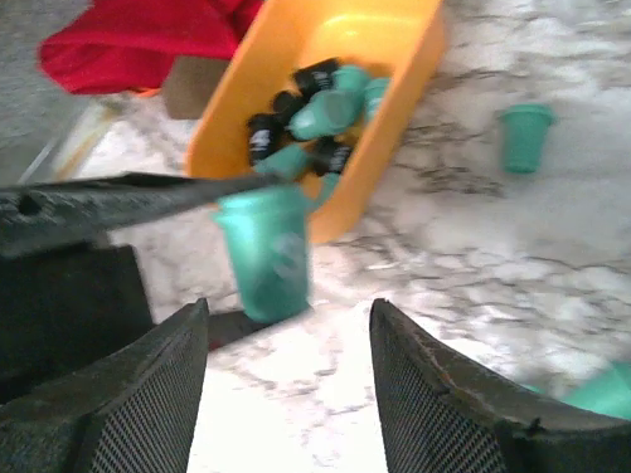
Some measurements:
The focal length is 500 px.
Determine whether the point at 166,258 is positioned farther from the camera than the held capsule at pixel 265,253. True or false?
True.
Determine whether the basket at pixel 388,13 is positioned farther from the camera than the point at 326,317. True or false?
True.
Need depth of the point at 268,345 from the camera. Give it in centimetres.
About 40.2 centimetres.
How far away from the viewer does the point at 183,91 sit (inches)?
About 20.2 inches.
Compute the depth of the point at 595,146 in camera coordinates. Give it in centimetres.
About 34.6 centimetres.
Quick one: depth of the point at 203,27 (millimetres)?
About 493 millimetres.
